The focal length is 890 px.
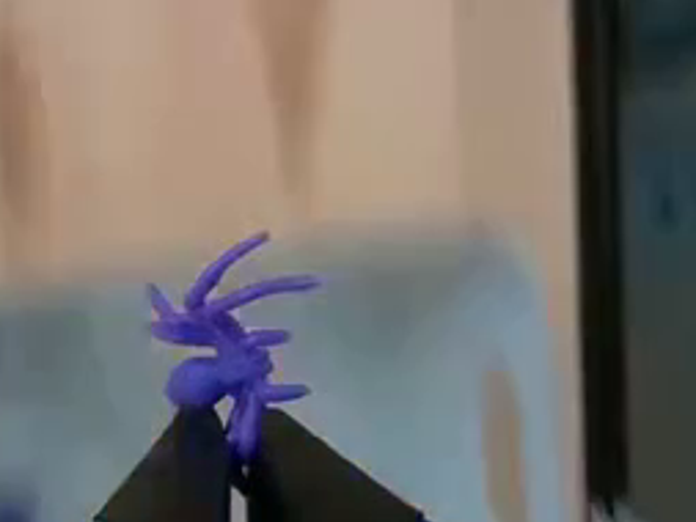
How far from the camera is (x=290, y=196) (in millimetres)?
325

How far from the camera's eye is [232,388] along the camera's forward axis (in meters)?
0.107

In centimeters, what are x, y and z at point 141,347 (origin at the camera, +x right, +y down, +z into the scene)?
(-7.0, 2.9, 29.5)

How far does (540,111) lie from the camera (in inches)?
14.93

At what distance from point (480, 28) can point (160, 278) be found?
0.532 feet

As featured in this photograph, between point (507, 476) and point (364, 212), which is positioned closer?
point (507, 476)

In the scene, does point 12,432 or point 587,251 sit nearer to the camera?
point 12,432

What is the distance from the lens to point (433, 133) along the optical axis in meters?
0.355

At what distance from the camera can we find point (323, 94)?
0.333 meters

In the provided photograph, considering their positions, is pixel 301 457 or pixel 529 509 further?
pixel 529 509

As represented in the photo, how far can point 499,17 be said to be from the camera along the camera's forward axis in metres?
0.371

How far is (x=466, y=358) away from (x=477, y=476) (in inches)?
1.49

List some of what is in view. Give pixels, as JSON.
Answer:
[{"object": "purple spider trinket", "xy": [218, 344]}]

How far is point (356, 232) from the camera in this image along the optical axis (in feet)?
1.105

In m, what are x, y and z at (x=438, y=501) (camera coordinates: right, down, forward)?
(0.029, 0.082, 0.311)

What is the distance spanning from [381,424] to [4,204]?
0.157m

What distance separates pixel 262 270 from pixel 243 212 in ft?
0.071

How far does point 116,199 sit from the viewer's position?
294mm
